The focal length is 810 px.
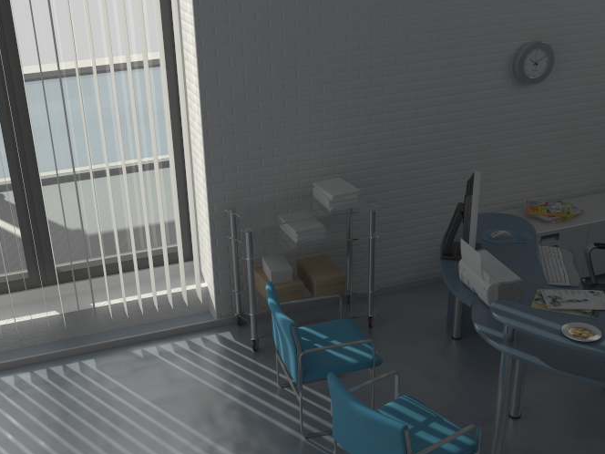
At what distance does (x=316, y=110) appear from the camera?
5108 mm

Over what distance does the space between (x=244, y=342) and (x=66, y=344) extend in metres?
1.17

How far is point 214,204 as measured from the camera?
5.08 meters

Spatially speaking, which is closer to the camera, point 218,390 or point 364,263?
point 218,390

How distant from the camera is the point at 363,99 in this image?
5202 millimetres

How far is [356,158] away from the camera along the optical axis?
5337 mm

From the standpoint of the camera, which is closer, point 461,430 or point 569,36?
point 461,430

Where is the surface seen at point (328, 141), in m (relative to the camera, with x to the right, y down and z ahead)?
(0.16, -0.54, 5.22)

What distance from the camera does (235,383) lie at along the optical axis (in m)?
4.76

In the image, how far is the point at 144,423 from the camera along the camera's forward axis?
4.40 metres

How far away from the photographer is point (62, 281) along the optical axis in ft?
17.9

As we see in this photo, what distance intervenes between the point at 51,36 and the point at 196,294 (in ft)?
6.26

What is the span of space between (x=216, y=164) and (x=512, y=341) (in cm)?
215

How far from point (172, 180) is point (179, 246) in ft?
1.45

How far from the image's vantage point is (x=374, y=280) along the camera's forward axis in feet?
17.0

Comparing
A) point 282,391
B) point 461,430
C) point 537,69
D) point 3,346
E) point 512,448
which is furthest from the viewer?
point 537,69

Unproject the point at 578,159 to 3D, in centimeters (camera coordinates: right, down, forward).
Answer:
(198, -48, 601)

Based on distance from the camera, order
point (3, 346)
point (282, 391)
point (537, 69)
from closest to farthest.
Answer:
point (282, 391)
point (3, 346)
point (537, 69)

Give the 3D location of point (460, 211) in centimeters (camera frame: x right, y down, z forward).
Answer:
(85, -8, 445)

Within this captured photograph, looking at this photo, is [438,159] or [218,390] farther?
[438,159]

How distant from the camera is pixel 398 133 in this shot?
17.7 ft

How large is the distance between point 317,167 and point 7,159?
1.97 meters

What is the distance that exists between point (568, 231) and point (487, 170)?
2.20 feet
